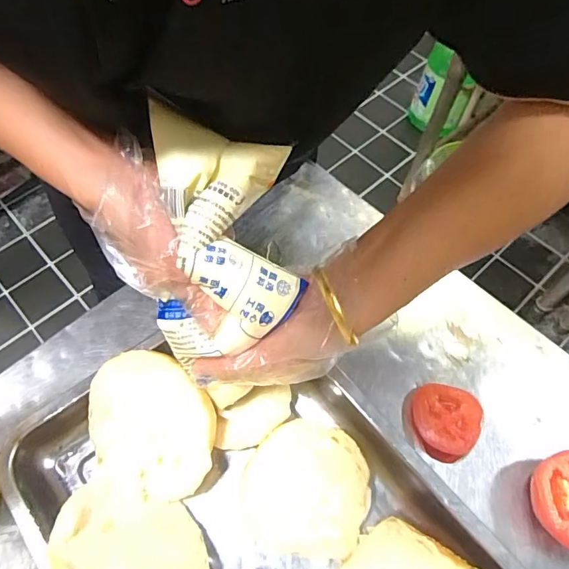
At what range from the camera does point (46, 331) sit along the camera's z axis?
1.274 m

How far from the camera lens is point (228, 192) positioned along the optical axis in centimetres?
30.1

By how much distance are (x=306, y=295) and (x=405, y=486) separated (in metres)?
0.175

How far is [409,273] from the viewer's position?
0.987 ft

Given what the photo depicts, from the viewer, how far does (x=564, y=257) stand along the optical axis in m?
1.425

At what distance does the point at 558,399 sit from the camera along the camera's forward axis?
43.4cm

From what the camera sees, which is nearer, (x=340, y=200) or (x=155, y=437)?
(x=155, y=437)

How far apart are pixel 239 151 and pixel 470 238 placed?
0.158 meters

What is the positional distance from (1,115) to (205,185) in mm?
144

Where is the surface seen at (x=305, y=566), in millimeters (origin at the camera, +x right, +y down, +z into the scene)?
(16, 215, 346)

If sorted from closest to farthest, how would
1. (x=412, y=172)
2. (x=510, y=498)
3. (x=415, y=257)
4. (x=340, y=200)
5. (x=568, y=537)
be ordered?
(x=415, y=257)
(x=568, y=537)
(x=510, y=498)
(x=340, y=200)
(x=412, y=172)

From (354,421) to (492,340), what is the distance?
6.60 inches

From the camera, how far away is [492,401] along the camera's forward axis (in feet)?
1.400

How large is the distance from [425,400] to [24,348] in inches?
45.95

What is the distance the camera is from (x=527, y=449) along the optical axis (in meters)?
0.406

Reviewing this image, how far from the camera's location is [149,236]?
11.66 inches

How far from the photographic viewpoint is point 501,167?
28.3 cm

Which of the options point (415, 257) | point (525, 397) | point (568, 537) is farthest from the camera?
point (525, 397)

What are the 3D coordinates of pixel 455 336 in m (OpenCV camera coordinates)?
(0.165, 0.051, 0.453)

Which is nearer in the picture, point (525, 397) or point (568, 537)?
point (568, 537)

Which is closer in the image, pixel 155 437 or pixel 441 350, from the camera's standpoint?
pixel 155 437

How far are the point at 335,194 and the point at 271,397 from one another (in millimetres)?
254

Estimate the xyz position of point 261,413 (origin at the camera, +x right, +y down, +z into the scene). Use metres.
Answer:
(-0.020, 0.109, 0.385)
